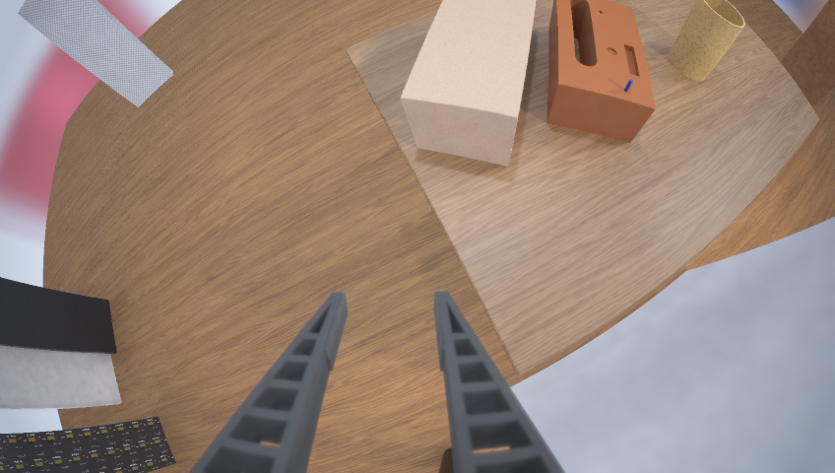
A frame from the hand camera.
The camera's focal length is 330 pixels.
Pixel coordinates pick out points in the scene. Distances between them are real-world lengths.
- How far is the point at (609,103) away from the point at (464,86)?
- 16.9 centimetres
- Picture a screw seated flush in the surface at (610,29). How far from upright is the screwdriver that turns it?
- 0°
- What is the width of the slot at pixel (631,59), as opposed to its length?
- 1.4 centimetres
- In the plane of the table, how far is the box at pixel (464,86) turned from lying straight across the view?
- 73°
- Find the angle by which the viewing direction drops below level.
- 73°
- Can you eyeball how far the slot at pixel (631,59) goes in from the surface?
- 0.8 centimetres
